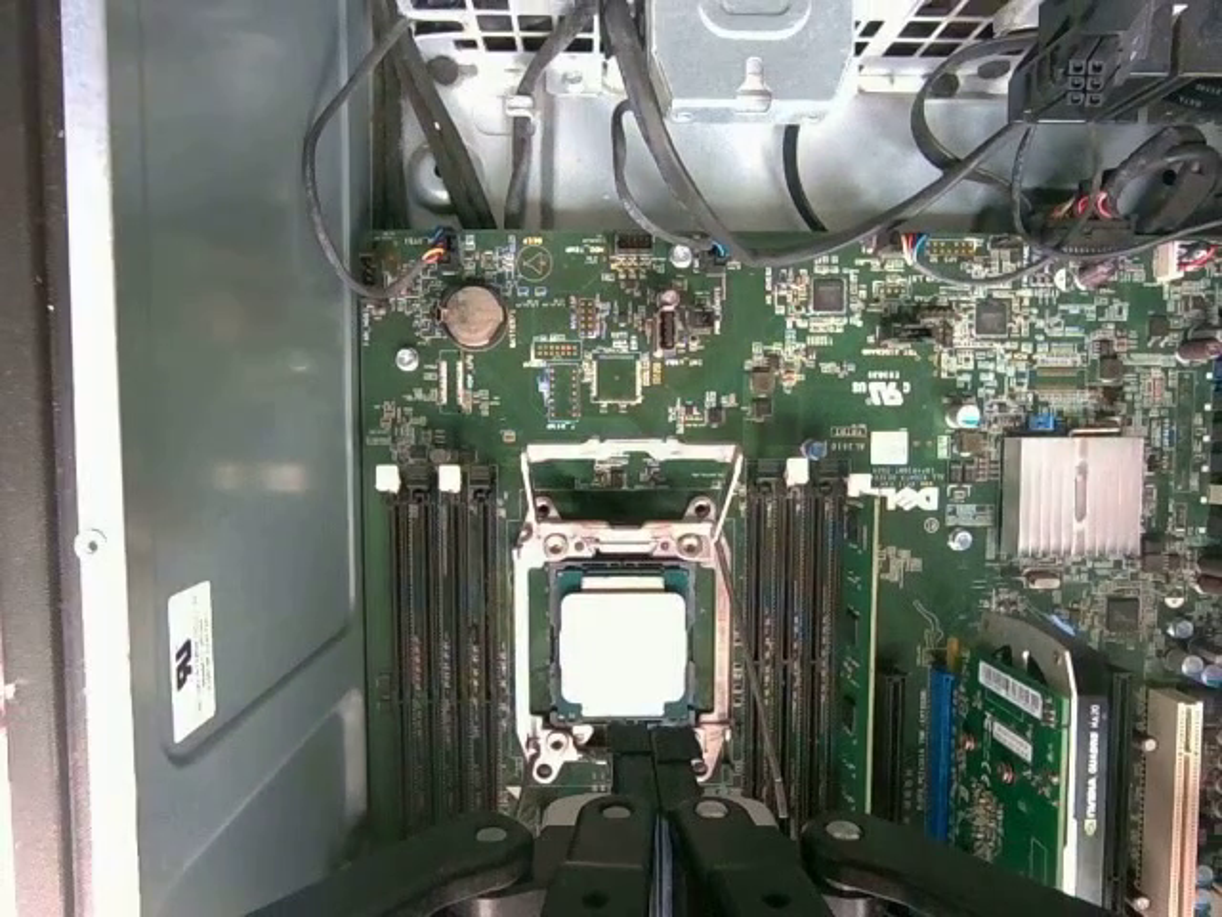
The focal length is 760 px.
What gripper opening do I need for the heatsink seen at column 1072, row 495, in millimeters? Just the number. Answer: 47
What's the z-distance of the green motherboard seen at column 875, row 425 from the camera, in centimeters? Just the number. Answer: 27.0
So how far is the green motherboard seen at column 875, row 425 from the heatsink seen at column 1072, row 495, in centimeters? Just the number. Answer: 7.1
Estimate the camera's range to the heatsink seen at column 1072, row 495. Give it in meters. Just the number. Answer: 0.261
